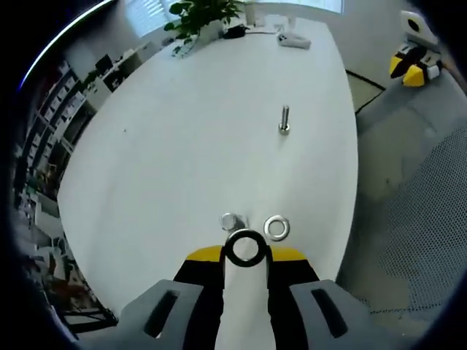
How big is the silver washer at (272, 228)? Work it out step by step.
Physical size ~ 3.7 cm
Opposite edges: (263, 228), (289, 228)
Size in pixels = 289 - 263 = 26 px
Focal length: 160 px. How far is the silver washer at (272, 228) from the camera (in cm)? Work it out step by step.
Depth = focal length * physical size / size in pixels = 160 * 3.7 / 26 = 22.8 cm
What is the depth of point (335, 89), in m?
0.30
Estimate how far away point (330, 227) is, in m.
0.20
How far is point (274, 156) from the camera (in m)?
0.25
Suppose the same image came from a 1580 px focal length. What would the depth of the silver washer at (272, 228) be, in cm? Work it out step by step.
Depth = focal length * physical size / size in pixels = 1580 * 3.7 / 26 = 224.8 cm
